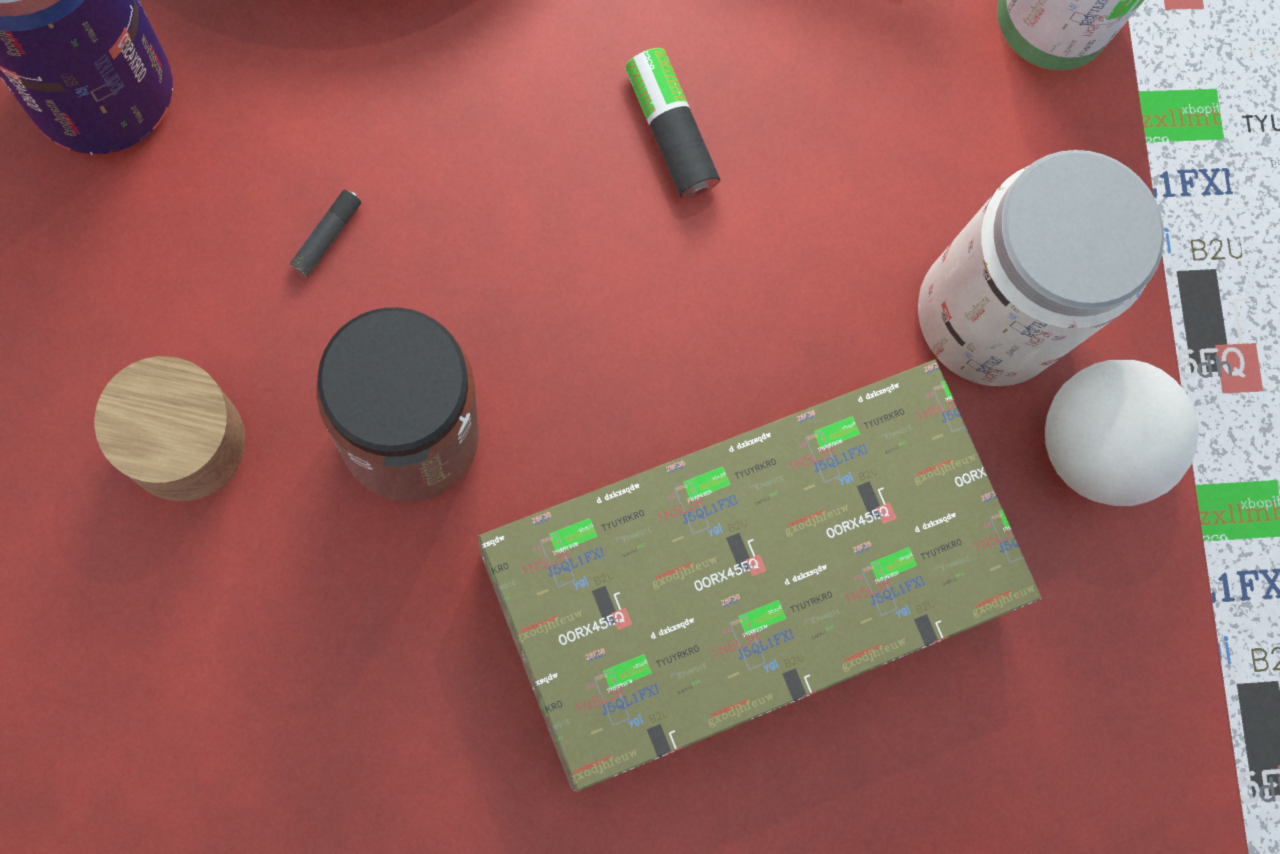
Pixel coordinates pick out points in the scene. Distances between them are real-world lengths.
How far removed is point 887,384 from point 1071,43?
0.208 metres

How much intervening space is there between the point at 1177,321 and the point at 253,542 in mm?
1001

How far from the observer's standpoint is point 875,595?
667mm

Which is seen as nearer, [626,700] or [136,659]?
[626,700]

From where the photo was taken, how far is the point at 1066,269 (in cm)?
63.0

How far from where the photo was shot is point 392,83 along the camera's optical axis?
0.760 meters

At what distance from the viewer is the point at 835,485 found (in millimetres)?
675

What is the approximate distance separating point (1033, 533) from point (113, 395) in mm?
418

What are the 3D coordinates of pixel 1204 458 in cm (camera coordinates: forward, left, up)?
(141.9, -50.6, -2.8)

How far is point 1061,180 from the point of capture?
2.093 ft

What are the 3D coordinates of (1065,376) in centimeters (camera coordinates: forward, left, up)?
(75.8, -20.4, 2.4)

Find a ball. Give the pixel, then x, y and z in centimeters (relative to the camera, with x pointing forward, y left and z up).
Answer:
[1121, 432], at (68.7, -20.9, -0.2)

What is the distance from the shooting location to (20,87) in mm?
669

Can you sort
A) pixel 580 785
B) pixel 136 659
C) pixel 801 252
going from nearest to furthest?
pixel 580 785 → pixel 136 659 → pixel 801 252

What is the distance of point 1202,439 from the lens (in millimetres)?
1423

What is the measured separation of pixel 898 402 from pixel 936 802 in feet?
0.599

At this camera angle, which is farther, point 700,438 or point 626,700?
point 700,438

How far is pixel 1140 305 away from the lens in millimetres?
768
